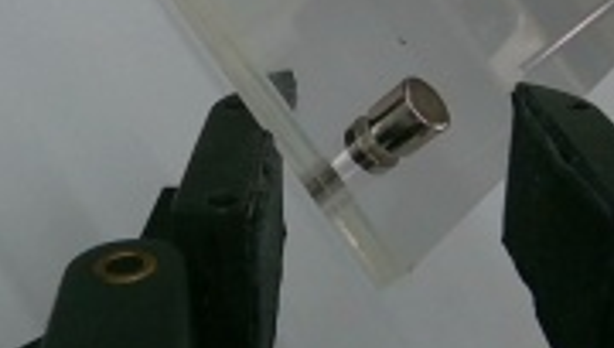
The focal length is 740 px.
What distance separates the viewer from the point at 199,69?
17.4cm

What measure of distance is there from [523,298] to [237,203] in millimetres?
128

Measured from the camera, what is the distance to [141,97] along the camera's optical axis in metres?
0.167

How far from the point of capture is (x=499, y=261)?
0.188 m

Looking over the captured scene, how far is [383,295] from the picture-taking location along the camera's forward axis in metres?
0.173

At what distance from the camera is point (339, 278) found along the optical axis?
0.549 feet

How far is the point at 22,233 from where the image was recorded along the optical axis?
148mm

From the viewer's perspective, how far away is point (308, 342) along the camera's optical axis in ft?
0.528

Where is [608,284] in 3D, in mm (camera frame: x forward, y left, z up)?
(75, -30, -11)

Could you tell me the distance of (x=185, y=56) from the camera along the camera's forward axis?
0.569 feet

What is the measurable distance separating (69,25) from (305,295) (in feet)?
0.258

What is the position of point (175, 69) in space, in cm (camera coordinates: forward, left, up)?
(17.1, 3.0, 2.4)

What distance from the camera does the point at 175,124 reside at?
168 mm

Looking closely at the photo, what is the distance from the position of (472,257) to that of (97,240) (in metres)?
0.089

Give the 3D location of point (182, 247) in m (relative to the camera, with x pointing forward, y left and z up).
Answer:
(0.075, 0.012, -0.007)
